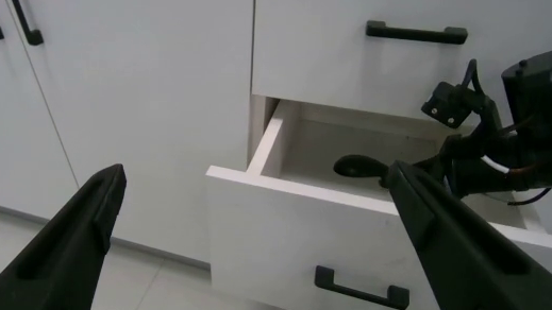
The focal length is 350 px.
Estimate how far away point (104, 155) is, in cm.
66.7
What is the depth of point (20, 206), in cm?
86.5
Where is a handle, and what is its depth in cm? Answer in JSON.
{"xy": [453, 35], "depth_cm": 37.3}
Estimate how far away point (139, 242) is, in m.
0.810
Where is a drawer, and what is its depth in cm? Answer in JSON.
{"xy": [300, 218], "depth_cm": 36.7}
